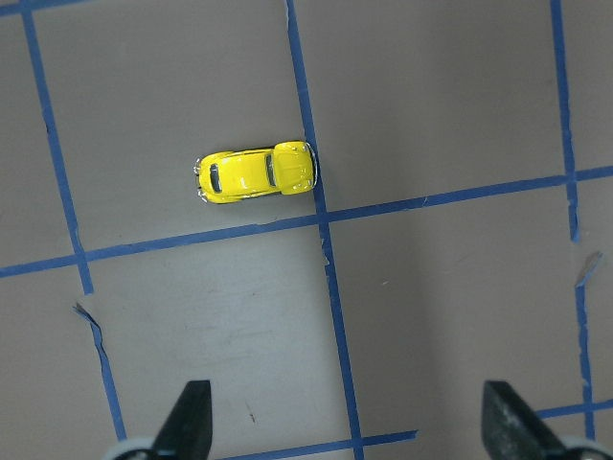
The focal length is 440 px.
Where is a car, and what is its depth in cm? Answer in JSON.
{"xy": [256, 172], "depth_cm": 39.0}
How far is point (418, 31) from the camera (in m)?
0.410
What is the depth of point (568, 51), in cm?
41.2
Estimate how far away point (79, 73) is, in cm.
41.5
